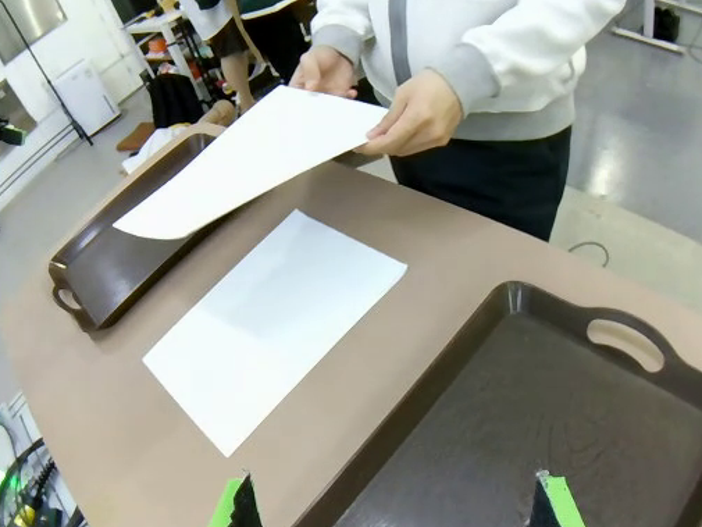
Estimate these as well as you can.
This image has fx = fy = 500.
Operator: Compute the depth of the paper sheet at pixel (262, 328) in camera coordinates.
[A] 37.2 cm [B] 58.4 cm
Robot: [B] 58.4 cm
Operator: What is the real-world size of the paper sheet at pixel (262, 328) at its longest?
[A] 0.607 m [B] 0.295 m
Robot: [B] 0.295 m
